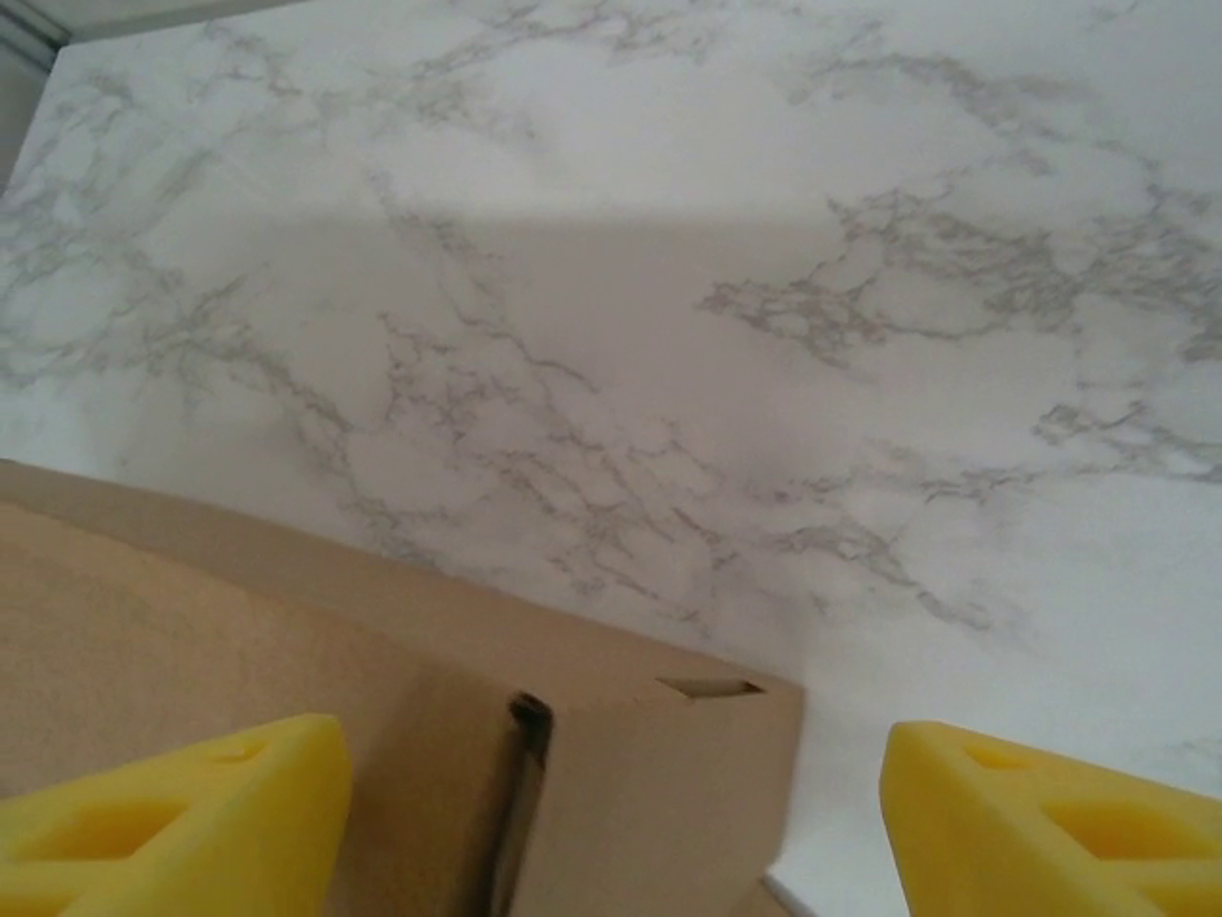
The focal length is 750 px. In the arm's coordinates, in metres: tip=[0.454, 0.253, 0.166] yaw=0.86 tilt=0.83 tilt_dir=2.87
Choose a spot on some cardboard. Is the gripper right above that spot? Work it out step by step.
Cardboard: at (464, 725)
Going straight down, the gripper lands at: (828, 722)
Gap right in the picture ≈ -0.019 m
Gap up in the picture ≈ 0.004 m
Picture right, in the arm's axes = (cos(yaw), sin(yaw)) = (cos(0.86), sin(0.86)) = (0.652, 0.758)
Picture up, in the arm's axes = (-sin(yaw), cos(yaw)) = (-0.758, 0.652)
Move = gap right * picture right + gap up * picture up = -0.019 * (0.652, 0.758) + 0.004 * (-0.758, 0.652) = (-0.015, -0.012) m
Target = tip + move = (0.454, 0.253) + (-0.015, -0.012) = (0.439, 0.241) m
Length of the move = sqrt((-0.015)^2 + (-0.012)^2) = 0.019 m
Lined up (within 0.02 m)? 0.019 < 0.02, so yes
